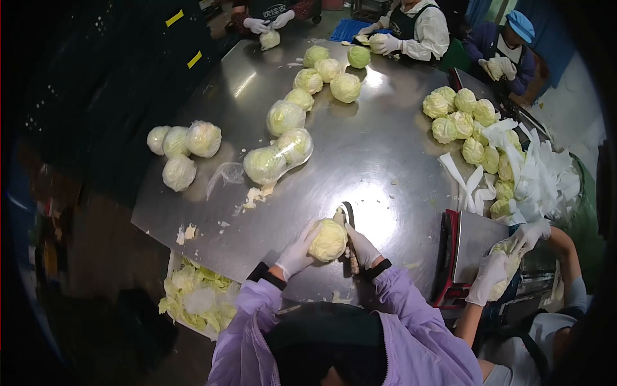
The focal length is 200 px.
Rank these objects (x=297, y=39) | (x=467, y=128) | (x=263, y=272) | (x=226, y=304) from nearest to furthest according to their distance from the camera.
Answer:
(x=263, y=272) → (x=467, y=128) → (x=226, y=304) → (x=297, y=39)

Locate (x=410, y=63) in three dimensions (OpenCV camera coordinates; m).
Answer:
(0.592, -0.751, 0.885)

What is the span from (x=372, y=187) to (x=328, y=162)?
17.0cm

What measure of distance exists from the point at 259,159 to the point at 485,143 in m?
0.920

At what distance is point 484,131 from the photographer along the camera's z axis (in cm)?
53.3

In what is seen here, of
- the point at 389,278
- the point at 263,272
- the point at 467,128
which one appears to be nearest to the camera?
the point at 389,278

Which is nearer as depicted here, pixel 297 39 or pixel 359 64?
pixel 359 64

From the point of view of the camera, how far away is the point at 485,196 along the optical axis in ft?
1.909

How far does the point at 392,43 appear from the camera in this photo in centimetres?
75.7

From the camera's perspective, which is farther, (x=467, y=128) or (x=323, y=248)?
(x=467, y=128)

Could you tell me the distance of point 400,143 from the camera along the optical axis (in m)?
0.682

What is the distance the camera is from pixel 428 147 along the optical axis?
685 millimetres

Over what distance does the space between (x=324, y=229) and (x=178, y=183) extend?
1.692ft

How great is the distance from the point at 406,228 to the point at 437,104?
530mm

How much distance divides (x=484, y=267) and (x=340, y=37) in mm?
2696

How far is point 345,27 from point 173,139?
277.7cm

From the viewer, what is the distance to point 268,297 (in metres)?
0.390

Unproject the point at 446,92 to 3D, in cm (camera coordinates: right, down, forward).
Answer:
(60.7, -43.6, 64.7)

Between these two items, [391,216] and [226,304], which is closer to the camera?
[391,216]

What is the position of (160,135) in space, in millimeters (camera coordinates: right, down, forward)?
(-626, -230, 625)

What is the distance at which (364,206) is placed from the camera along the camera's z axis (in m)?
0.593

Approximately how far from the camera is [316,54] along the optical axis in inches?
28.89

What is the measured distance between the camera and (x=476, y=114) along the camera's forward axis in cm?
59.1
